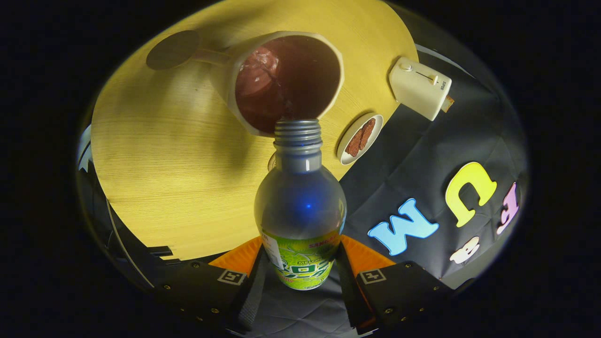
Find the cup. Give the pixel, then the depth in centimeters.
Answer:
[281, 79], 13.2 centimeters

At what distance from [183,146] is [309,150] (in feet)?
0.549

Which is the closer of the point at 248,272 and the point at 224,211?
the point at 248,272

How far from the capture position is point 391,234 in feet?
2.086

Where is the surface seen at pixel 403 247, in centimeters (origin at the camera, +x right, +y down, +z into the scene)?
(52.7, 44.0, 60.0)

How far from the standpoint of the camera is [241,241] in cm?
44.3

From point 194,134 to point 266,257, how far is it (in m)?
0.174

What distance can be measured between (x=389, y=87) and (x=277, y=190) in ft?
1.518

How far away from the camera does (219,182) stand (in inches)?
8.82

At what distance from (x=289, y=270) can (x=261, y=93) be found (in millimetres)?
198

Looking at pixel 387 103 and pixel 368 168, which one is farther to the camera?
pixel 368 168

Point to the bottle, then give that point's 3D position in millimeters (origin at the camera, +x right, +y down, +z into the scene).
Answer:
(300, 206), at (-2, 19, 79)

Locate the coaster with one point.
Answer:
(173,49)

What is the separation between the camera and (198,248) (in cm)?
31.7

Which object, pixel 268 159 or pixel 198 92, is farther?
pixel 268 159

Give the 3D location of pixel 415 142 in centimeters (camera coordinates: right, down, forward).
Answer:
(50.2, -17.1, 54.3)

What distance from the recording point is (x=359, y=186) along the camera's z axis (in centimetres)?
71.0

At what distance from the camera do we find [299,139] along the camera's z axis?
0.255ft

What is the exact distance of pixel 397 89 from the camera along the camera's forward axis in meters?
0.300

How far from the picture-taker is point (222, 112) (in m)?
0.150

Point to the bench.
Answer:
(155, 159)
